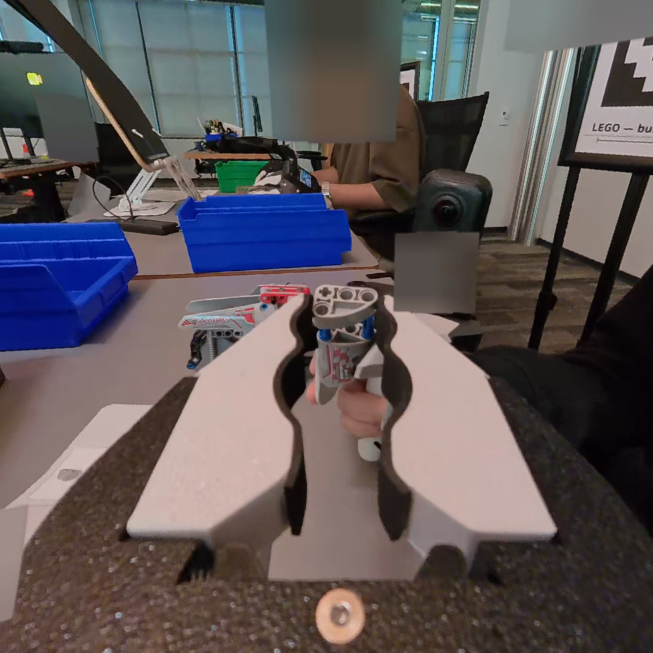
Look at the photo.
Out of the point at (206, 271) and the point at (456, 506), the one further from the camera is the point at (206, 271).
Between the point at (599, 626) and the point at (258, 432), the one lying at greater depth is the point at (258, 432).
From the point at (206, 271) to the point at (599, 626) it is 72 cm.
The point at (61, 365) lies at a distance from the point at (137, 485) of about 44 cm.
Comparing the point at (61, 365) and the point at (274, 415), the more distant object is the point at (61, 365).
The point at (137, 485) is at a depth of 7 cm.
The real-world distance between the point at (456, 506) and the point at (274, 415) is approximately 4 cm.
